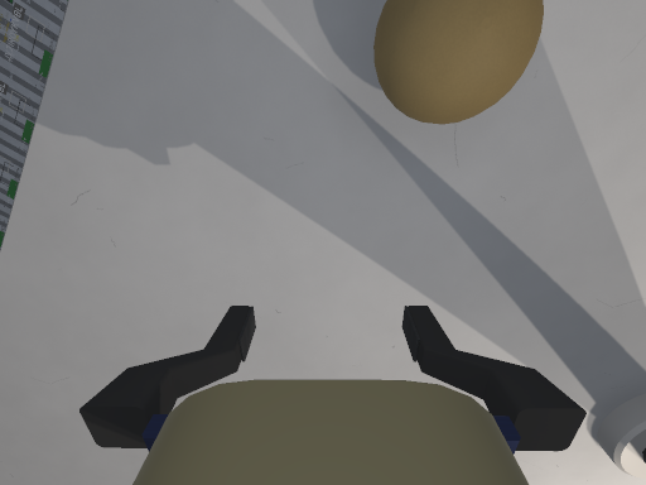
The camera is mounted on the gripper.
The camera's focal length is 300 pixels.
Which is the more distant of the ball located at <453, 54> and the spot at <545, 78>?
The spot at <545, 78>

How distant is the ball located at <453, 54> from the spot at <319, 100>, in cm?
Roughly 7.8 cm

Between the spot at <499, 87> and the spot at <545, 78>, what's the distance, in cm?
Roughly 7.5 cm

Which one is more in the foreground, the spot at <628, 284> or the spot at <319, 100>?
The spot at <319, 100>

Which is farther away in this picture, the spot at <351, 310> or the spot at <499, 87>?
The spot at <351, 310>

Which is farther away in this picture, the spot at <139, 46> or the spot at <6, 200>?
The spot at <6, 200>

